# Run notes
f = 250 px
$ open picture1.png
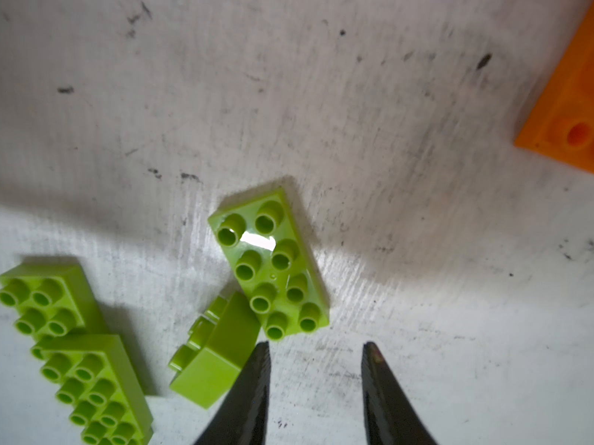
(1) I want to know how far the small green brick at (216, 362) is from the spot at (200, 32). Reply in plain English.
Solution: About 4.5 in.
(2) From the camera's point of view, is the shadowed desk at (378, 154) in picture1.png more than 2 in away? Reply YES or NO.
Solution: YES
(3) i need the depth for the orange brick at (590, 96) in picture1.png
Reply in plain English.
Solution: I'd estimate 2.9 in.
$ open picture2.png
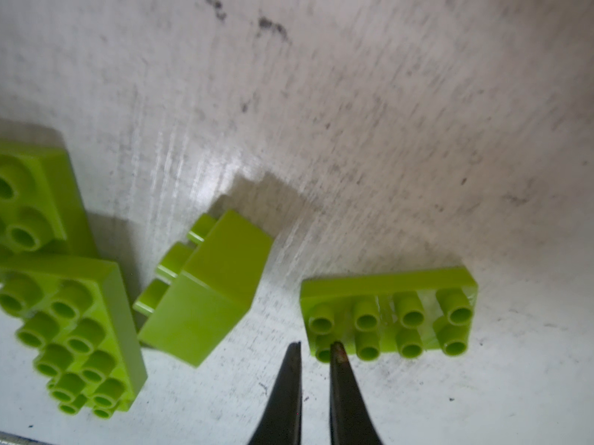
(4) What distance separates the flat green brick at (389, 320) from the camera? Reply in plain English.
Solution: 3.7 in, roughly.
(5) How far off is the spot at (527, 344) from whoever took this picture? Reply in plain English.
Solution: About 4.4 in from the camera.
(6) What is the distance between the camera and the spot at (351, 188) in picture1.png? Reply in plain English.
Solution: Maybe 4.1 in.
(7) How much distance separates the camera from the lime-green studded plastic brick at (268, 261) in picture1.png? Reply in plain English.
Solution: That's 4.2 in.
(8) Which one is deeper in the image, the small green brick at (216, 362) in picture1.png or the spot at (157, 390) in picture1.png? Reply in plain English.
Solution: That's the spot at (157, 390) in picture1.png.
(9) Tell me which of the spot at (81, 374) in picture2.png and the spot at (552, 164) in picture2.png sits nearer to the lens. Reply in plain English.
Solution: The spot at (552, 164) in picture2.png is in front.
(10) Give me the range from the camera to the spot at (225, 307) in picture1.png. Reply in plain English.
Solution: Estimated at 4.6 in.
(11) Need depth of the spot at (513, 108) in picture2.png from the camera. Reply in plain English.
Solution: It's roughly 2.7 in from the lens.
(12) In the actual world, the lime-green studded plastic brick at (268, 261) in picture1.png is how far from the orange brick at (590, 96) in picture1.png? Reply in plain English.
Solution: I'd say 4.9 in.
